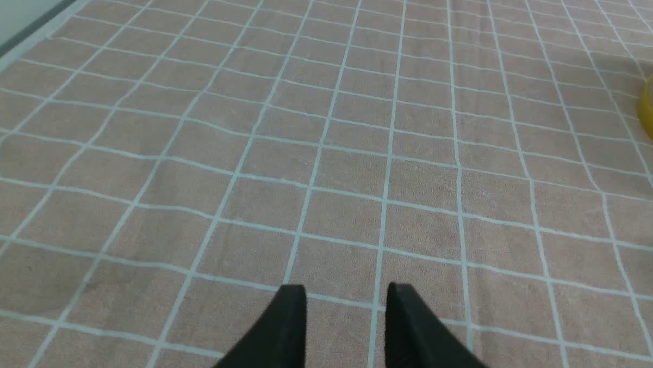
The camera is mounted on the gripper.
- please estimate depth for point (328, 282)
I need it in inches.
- around 10.5 in
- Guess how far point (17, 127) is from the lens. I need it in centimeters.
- around 33.0 cm
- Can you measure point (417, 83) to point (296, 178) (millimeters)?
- around 163 mm
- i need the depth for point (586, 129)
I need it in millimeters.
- around 401 mm
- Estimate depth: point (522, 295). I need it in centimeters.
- around 27.3 cm
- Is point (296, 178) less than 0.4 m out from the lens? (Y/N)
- Y
